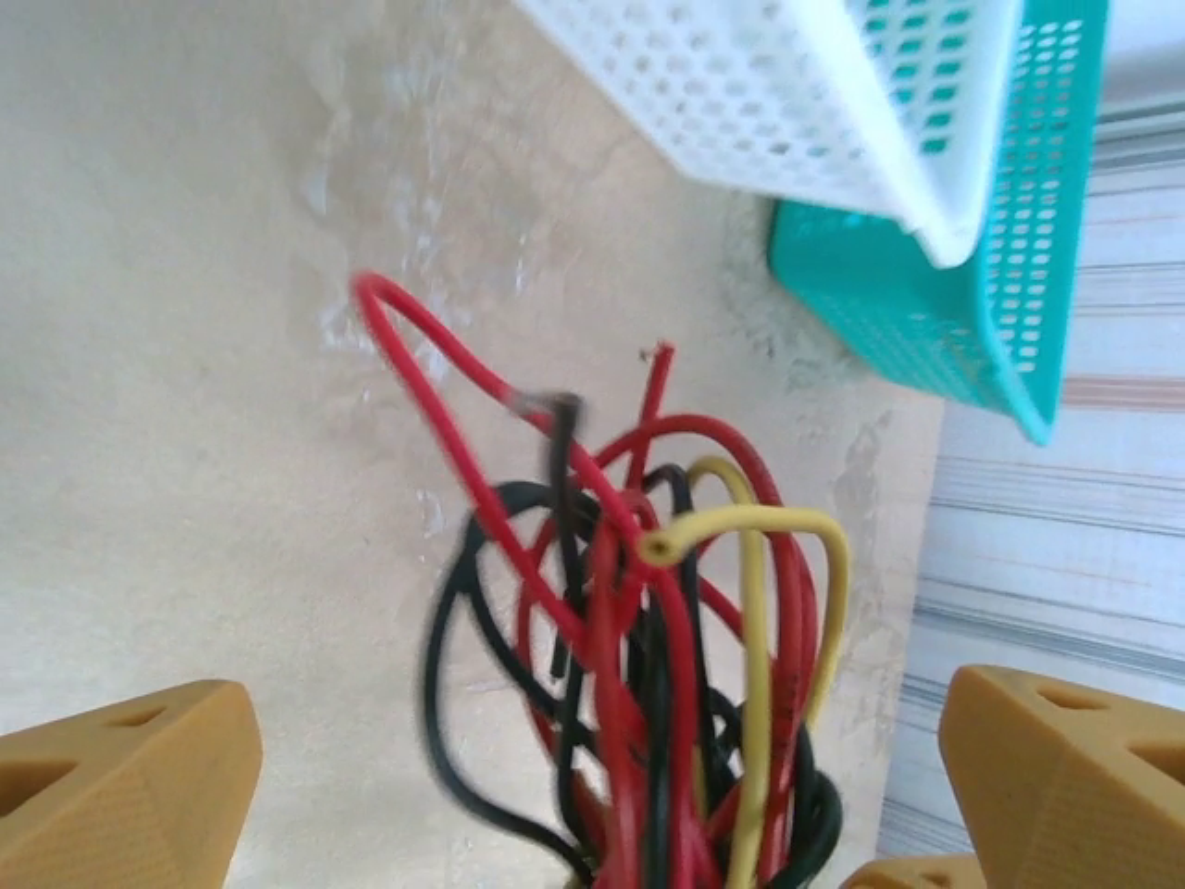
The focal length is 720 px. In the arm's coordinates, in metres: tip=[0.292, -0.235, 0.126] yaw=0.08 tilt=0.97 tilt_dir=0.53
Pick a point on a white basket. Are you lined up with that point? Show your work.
White basket: pixel (861, 106)
Where the gripper would land if it went straight down: (199, 566)
Error right in the image ≈ 0.100 m
Error up in the image ≈ 0.103 m
Image right, in the arm's axes = (cos(yaw), sin(yaw)) = (cos(0.08), sin(0.08)) = (0.997, 0.080)
Image up, in the arm's axes = (-sin(yaw), cos(yaw)) = (-0.080, 0.997)
Move = error right × image right + error up × image up = 0.100 × (0.997, 0.080) + 0.103 × (-0.080, 0.997) = (0.091, 0.111) m
Target = tip + move = (0.292, -0.235) + (0.091, 0.111) = (0.383, -0.124) m
Length of the move = √(0.091² + 0.111²) = 0.144 m
Lined up (within 0.02 m)? 0.144 ≥ 0.02, so no
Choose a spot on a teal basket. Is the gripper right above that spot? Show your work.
Teal basket: pixel (972, 332)
Where the gripper would land if it went straight down: (199, 566)
Error right in the image ≈ 0.250 m
Error up in the image ≈ 0.060 m
Image right, in the arm's axes = (cos(yaw), sin(yaw)) = (cos(0.08), sin(0.08)) = (0.997, 0.080)
Image up, in the arm's axes = (-sin(yaw), cos(yaw)) = (-0.080, 0.997)
Move = error right × image right + error up × image up = 0.250 × (0.997, 0.080) + 0.060 × (-0.080, 0.997) = (0.244, 0.080) m
Target = tip + move = (0.292, -0.235) + (0.244, 0.080) = (0.536, -0.155) m
Length of the move = √(0.244² + 0.080²) = 0.257 m
Lined up (within 0.02 m)? 0.257 ≥ 0.02, so no
